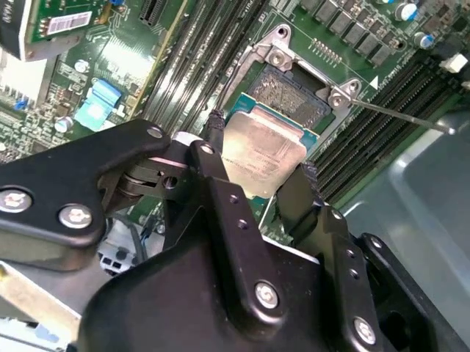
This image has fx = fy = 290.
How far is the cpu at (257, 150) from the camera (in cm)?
15.2
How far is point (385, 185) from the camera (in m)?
0.208
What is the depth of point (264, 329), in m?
0.057
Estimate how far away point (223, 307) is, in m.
0.062
